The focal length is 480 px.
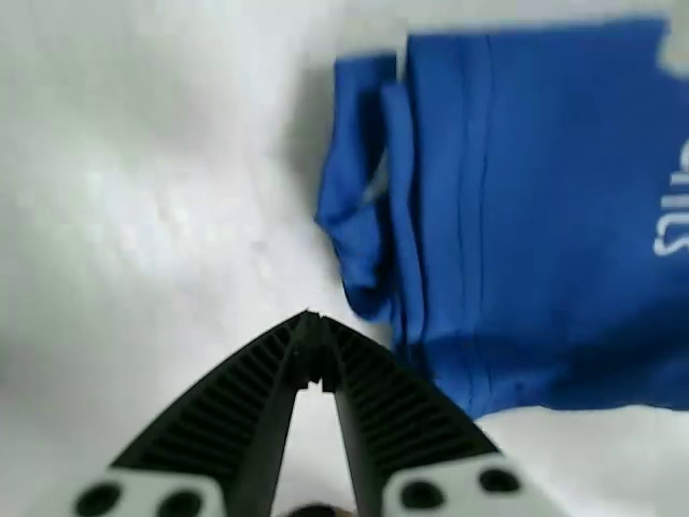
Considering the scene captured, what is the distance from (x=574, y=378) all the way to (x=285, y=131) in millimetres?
139

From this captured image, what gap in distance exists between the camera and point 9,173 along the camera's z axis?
157 millimetres

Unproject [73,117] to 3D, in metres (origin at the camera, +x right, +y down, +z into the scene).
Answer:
(-0.082, -0.043, 0.148)

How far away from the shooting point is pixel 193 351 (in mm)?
200

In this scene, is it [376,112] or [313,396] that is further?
[313,396]

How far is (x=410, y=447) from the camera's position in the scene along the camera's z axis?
8.5 centimetres

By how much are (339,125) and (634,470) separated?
23.7 cm

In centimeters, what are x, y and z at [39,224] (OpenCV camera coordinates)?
(-10.5, -1.2, 16.8)

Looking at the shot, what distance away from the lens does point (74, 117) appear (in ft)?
0.485

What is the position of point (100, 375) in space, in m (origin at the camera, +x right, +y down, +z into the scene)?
(-0.103, 0.049, 0.207)

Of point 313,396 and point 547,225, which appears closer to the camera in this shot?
point 547,225

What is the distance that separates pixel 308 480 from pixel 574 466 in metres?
0.135

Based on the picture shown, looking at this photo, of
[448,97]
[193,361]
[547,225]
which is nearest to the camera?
[448,97]

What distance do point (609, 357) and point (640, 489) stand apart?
5.20 inches

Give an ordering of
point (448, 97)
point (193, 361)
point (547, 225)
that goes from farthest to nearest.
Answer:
point (193, 361), point (547, 225), point (448, 97)

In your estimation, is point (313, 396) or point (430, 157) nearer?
point (430, 157)

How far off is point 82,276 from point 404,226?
0.119 meters

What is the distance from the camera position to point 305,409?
0.724 ft

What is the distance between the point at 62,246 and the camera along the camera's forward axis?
0.172 meters

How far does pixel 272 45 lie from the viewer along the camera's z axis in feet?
0.451

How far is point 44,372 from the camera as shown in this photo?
0.205 m

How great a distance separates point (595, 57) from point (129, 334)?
7.40 inches

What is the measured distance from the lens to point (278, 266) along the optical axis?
0.178 meters
